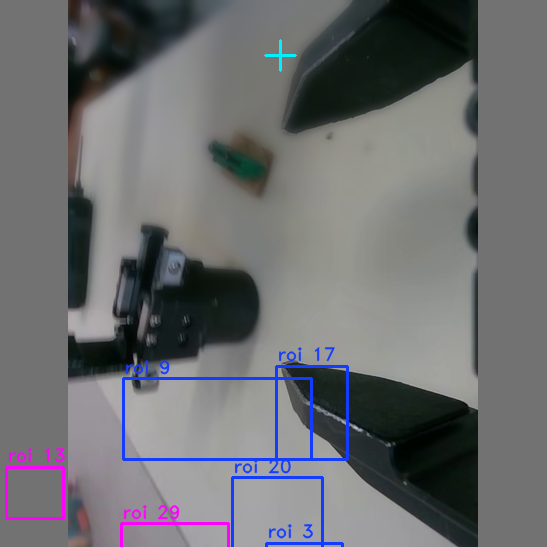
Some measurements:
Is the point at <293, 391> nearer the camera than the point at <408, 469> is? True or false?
False
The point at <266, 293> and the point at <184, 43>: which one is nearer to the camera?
The point at <266, 293>
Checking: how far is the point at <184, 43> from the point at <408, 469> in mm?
361 millimeters
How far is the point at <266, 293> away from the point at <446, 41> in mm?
164 millimeters
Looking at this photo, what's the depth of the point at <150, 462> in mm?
342 millimeters
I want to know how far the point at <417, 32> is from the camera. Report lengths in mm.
62 millimeters
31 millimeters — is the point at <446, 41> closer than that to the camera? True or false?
False
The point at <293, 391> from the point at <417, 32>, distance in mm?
81 millimeters
